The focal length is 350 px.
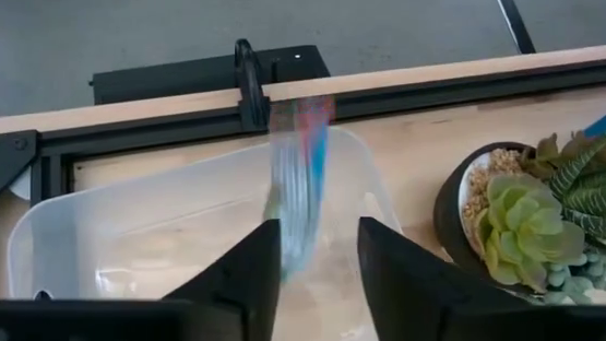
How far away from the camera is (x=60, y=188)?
0.24 meters

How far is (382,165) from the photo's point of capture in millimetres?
304

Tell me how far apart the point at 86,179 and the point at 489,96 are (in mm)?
353

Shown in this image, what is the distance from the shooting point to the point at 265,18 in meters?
1.31

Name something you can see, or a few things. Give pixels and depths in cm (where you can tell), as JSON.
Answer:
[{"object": "bin", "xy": [156, 231], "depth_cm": 26.0}, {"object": "blue-and-red granola bar", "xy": [298, 181]}, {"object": "black frame rail", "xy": [208, 124], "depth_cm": 28.1}]

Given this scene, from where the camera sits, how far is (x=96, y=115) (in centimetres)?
27.8

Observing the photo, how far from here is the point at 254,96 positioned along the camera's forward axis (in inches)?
10.80

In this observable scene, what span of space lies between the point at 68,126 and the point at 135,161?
0.06 meters

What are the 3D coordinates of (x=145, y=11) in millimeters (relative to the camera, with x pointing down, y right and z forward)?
(-571, -566, 1247)

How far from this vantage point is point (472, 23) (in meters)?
1.43

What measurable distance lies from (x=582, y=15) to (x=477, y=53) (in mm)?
516

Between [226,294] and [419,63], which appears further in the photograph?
[419,63]

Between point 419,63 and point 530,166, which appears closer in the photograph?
point 530,166

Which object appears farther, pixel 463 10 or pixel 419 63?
pixel 463 10

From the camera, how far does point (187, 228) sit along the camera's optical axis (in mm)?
263

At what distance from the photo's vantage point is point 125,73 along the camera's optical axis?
72.4cm

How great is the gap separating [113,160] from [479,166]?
0.894 feet

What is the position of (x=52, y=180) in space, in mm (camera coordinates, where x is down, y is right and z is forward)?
(7, -180, 246)
